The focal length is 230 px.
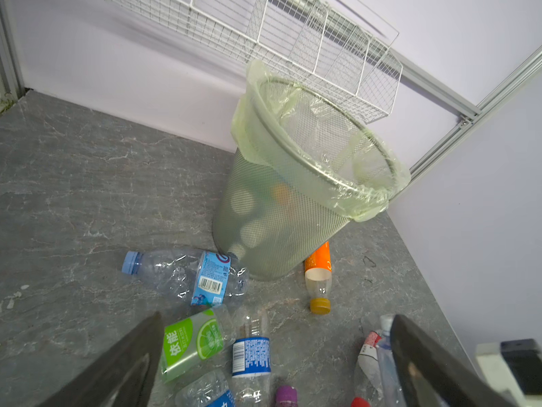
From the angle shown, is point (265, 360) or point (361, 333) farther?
point (361, 333)

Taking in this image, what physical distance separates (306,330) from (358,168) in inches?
12.21

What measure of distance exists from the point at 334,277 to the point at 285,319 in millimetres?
183

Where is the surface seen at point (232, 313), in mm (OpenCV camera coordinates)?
(-65, 172, 386)

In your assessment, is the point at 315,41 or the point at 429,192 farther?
the point at 429,192

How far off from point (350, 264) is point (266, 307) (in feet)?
0.944

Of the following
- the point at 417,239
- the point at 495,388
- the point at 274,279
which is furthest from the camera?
the point at 417,239

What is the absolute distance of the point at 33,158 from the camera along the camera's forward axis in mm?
412

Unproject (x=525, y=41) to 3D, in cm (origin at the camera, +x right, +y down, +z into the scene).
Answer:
(68.4, -40.7, 60.9)

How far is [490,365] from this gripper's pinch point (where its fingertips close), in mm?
244

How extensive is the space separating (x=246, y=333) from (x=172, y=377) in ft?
0.377

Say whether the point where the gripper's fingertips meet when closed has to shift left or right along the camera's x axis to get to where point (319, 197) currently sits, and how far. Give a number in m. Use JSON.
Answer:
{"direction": "right", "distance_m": 0.061}

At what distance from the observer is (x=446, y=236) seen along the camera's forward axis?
29.90 inches

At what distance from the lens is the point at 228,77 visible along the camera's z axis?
1.864 ft

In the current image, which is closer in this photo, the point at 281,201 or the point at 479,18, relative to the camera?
the point at 281,201

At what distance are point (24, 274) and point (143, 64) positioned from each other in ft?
1.449

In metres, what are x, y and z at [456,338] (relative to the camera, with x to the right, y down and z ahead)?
(0.509, 0.346, 0.634)

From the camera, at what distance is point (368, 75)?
0.602m

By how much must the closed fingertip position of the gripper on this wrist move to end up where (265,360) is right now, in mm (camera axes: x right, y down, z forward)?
(-7, 161, 237)

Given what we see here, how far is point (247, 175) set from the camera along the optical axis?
0.338 meters

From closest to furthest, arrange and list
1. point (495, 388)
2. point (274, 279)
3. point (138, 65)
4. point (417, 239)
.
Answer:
1. point (495, 388)
2. point (274, 279)
3. point (138, 65)
4. point (417, 239)

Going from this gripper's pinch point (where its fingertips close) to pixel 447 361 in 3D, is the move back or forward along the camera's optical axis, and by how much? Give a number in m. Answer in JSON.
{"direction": "back", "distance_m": 0.026}

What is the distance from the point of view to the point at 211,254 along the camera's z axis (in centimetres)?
39.8

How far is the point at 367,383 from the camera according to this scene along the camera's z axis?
44.0 cm

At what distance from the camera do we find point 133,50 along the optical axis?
19.68 inches

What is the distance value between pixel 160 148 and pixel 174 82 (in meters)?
0.153

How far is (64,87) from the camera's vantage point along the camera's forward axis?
52.9cm
